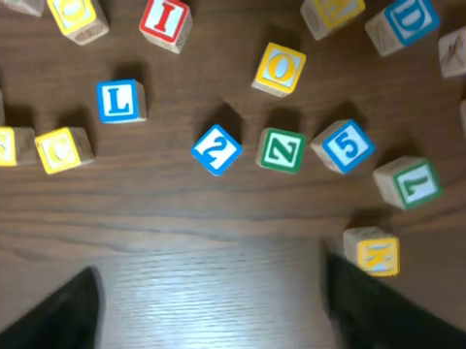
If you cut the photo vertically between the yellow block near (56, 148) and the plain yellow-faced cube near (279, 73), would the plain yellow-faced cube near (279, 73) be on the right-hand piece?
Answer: yes
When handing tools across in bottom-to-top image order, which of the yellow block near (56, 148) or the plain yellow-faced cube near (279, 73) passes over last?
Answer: the plain yellow-faced cube
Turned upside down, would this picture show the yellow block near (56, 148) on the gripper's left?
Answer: no
